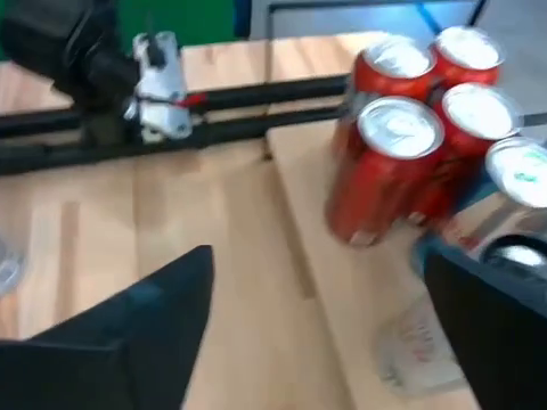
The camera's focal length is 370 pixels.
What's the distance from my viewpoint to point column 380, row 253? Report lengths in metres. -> 0.324 metres.
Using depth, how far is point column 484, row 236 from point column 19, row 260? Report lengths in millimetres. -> 378 millimetres.
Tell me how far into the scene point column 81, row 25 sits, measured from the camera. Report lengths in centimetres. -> 29.6 centimetres.
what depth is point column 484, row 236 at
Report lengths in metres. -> 0.232 metres.
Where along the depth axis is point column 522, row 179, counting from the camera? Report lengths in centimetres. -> 20.7 centimetres.
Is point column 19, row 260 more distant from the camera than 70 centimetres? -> No.
